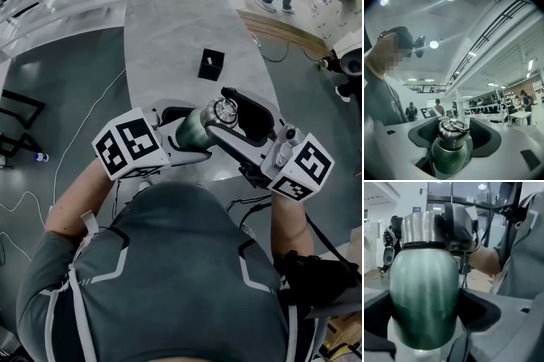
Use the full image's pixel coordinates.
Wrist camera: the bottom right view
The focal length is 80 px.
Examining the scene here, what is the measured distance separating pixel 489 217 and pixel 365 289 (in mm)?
4218

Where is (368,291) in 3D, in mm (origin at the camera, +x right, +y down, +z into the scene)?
(-646, 214, 440)

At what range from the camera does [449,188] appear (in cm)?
224.1

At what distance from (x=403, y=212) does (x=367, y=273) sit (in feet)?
8.28

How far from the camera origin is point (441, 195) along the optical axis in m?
2.27

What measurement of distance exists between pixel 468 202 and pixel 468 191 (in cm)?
51.7

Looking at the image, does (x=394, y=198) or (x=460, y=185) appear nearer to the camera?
(x=394, y=198)

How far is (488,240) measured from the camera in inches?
136.42

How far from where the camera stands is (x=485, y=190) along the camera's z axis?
2.59 meters

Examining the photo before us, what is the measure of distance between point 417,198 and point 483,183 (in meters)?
3.00

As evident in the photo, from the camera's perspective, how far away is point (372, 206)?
145.8cm

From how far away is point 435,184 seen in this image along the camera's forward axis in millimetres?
2025

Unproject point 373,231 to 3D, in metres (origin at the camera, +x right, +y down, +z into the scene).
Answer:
(-2.563, -1.246, 1.609)

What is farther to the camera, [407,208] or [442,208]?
[442,208]

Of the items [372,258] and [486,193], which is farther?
[486,193]

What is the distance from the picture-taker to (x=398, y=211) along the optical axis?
6.228 ft

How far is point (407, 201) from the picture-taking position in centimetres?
184.2

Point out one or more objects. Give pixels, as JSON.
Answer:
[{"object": "lid", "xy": [419, 230]}]
